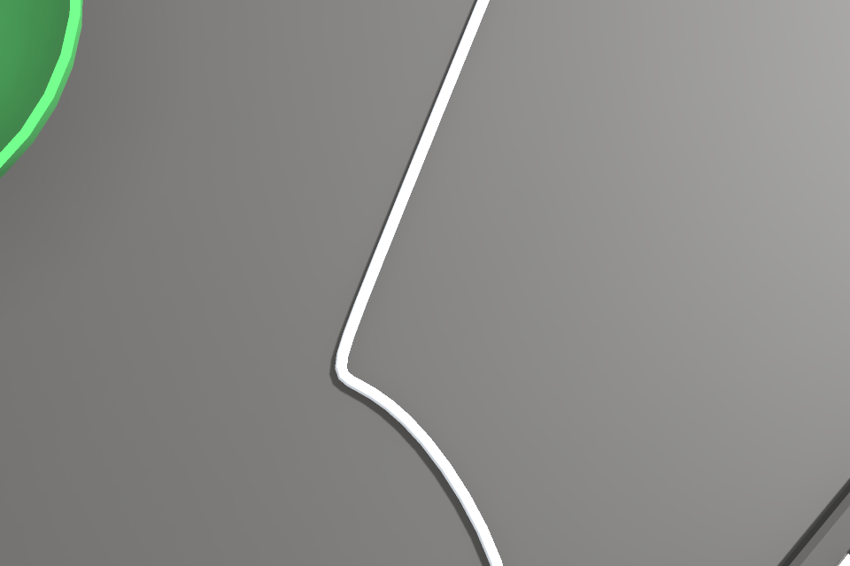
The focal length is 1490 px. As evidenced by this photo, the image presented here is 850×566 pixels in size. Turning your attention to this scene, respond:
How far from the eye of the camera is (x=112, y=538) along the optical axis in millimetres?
431

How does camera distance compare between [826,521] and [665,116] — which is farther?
[665,116]

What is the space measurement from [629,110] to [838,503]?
13.3 cm

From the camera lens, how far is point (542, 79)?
46.0 centimetres

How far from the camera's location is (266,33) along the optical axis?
1.521ft

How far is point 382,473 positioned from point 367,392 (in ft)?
0.08

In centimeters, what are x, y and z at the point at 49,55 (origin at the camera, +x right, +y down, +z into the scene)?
(-11.2, -6.8, 44.3)

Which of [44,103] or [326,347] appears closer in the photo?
[44,103]

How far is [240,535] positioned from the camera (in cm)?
43.1

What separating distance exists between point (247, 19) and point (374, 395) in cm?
12.6

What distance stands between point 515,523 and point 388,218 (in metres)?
0.10

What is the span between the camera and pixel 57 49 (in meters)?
0.44

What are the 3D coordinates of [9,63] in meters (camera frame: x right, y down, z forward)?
(-0.127, -0.067, 0.455)

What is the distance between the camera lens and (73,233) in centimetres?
45.0

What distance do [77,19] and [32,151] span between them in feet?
0.18

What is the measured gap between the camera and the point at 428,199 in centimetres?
45.2

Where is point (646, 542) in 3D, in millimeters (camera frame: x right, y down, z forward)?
(64, 75, 430)

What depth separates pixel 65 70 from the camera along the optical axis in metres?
0.41

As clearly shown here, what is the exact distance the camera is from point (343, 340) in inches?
17.31

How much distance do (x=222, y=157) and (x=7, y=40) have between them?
76mm
